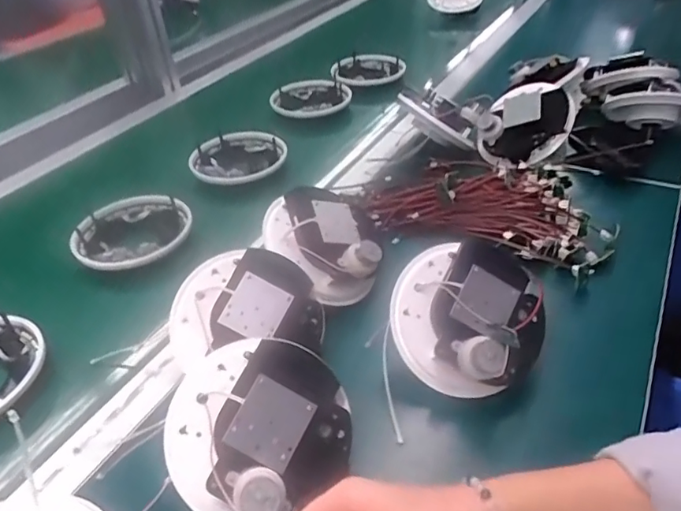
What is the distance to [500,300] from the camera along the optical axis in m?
0.413

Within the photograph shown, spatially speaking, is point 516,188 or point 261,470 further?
point 516,188

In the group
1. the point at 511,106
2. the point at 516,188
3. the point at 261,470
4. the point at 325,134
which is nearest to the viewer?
the point at 261,470

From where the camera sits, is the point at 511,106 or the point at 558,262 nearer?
the point at 558,262

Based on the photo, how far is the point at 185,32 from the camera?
1514 mm

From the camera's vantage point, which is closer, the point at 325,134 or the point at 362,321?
the point at 362,321

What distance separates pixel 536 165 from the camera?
2.090ft

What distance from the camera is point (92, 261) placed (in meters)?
0.574

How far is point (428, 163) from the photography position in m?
0.687

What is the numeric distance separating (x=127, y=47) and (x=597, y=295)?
2.901 feet

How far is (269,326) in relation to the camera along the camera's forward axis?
1.382ft

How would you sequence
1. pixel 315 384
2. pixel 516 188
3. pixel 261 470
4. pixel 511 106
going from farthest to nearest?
pixel 511 106 > pixel 516 188 > pixel 315 384 > pixel 261 470

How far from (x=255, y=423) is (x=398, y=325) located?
0.464 feet

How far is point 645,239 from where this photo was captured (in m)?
0.588

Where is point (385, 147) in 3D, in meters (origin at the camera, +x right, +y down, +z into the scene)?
(0.068, -0.163, 0.791)

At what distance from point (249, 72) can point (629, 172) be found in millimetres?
954

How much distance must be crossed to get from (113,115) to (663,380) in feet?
3.394

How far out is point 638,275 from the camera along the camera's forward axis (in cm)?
54.1

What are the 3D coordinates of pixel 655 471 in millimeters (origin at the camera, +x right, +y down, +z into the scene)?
(180, 124, 300)

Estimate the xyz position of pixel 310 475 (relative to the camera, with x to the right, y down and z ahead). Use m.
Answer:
(-0.020, 0.148, 0.353)

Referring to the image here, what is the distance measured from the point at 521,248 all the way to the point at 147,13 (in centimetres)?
75.1

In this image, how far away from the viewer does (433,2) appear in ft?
4.074

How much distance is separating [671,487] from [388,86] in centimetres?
73.1
